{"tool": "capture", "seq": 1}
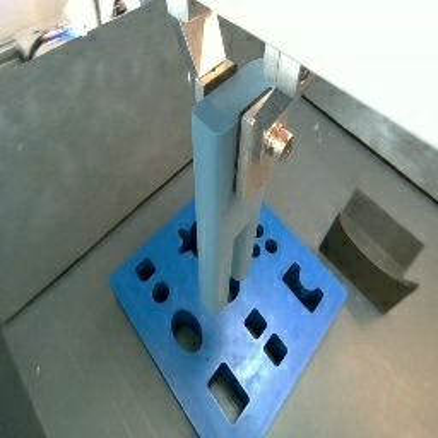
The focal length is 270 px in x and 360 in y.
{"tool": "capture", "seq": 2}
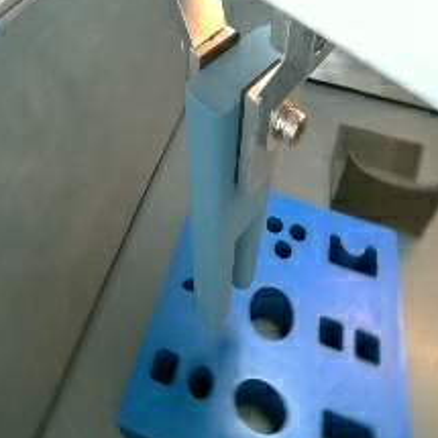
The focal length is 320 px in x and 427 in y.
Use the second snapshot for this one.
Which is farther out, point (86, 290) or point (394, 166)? point (394, 166)
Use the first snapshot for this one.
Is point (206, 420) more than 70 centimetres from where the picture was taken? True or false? false
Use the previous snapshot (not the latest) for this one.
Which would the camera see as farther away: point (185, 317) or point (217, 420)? point (185, 317)
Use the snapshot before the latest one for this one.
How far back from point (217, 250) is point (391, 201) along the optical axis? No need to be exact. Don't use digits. thirty-two centimetres
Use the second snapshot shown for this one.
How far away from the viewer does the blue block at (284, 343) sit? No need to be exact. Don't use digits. twenty-nine centimetres
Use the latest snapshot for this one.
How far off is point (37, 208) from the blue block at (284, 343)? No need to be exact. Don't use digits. twenty-six centimetres
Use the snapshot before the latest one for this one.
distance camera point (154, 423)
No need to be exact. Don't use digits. thirty-two centimetres
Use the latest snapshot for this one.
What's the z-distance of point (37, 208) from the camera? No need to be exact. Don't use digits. thirty-two centimetres
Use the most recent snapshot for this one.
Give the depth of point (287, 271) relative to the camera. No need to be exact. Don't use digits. thirty-three centimetres
